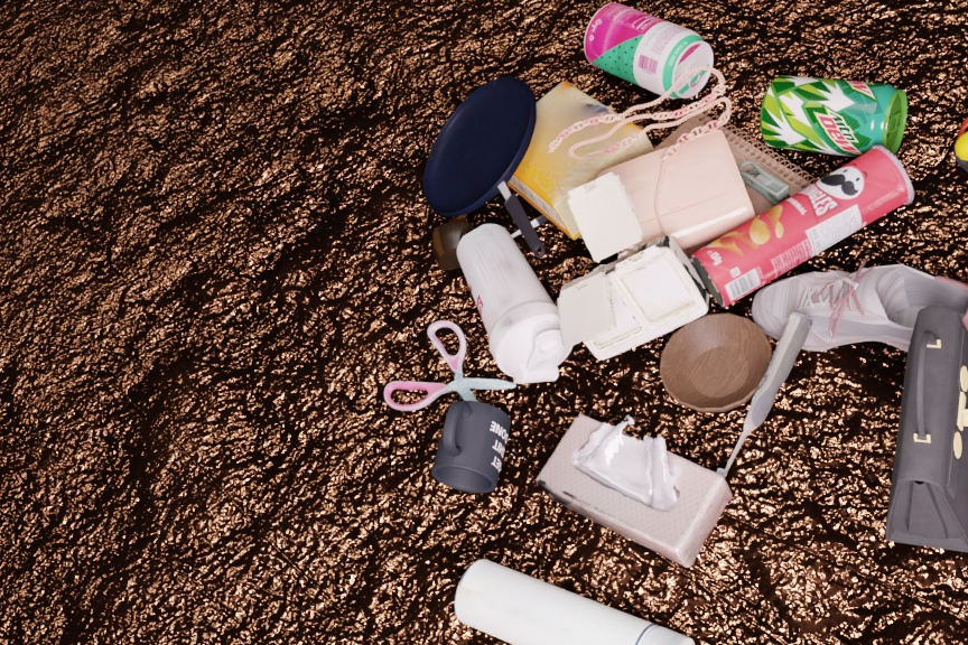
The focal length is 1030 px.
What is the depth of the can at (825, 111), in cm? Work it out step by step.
Opposite edges: (760, 110), (906, 124)
Real span ≈ 16.6 cm
Span in the image = √((906 - 760)² + (124 - 110)²) = 147 px
Distance from the camera = focal length · real span / span in the image = 1030 · 16.6 / 147 = 116.3 cm
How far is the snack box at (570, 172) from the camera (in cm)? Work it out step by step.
Opposite edges: (610, 108), (530, 203)
Real span ≈ 15.5 cm
Span in the image = √((610 - 530)² + (203 - 108)²) = 124 px
Distance from the camera = focal length · real span / span in the image = 1030 · 15.5 / 124 = 128.8 cm
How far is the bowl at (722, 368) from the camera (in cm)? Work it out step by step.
Opposite edges: (660, 361), (769, 360)
Real span ≈ 11.5 cm
Span in the image = √((769 - 660)² + (361 - 360)²) = 109 px
Distance from the camera = focal length · real span / span in the image = 1030 · 11.5 / 109 = 108.7 cm
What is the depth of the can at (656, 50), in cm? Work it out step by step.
Opposite edges: (585, 31), (708, 76)
Real span ≈ 17.0 cm
Span in the image = √((708 - 585)² + (76 - 31)²) = 131 px
Distance from the camera = focal length · real span / span in the image = 1030 · 17.0 / 131 = 133.7 cm
